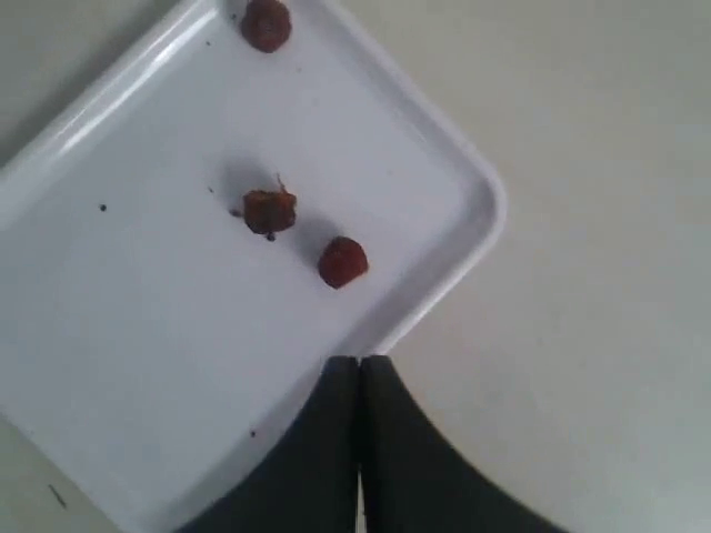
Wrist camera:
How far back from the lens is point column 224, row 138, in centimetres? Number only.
28.6
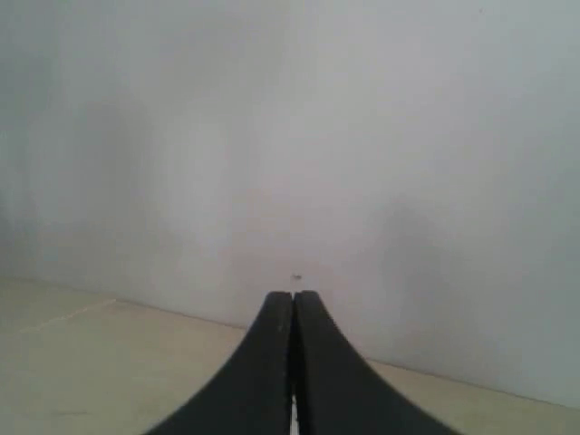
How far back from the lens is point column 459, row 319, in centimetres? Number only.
67.3
